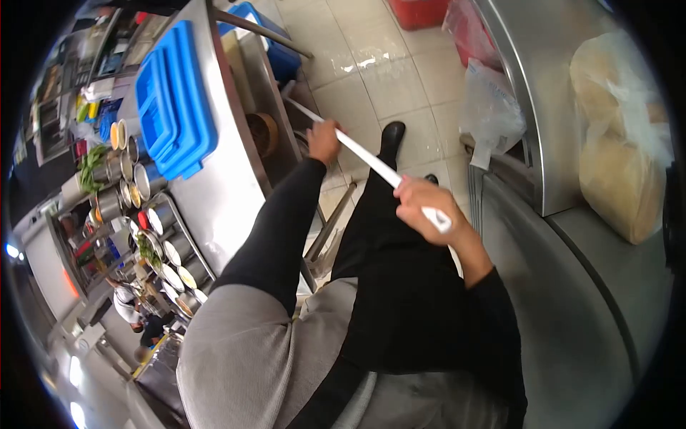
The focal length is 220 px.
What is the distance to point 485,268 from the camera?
295 mm

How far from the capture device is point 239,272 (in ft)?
0.713

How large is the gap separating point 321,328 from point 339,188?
1.206m

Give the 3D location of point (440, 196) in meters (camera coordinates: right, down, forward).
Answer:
(0.136, -0.030, 0.291)

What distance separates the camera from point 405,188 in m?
0.324

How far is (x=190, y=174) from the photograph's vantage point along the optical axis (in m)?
0.483

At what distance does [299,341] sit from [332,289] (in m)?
0.157

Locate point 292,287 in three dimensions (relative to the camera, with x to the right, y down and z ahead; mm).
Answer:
(-61, 81, 242)

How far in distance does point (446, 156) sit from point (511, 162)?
26.74 inches

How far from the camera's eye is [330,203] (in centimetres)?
138.1

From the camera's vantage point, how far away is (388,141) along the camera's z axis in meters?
1.104

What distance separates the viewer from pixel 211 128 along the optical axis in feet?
1.294

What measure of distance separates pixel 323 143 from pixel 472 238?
1.250 feet

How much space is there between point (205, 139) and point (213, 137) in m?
0.022

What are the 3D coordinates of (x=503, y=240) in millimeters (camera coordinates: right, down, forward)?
(488, 70, 547)

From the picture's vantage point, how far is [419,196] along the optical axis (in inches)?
11.72

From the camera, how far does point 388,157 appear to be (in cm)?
111.6
